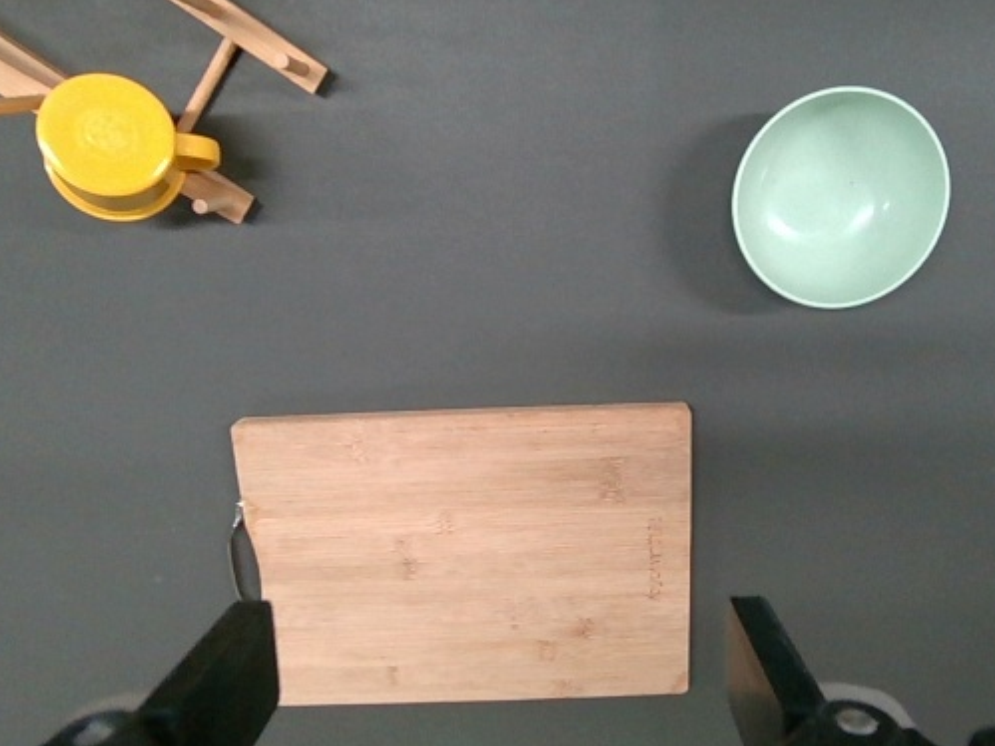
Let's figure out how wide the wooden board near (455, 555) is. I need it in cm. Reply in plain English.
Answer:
Somewhere near 32.3 centimeters.
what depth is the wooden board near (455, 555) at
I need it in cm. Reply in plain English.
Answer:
Roughly 58.1 centimeters.
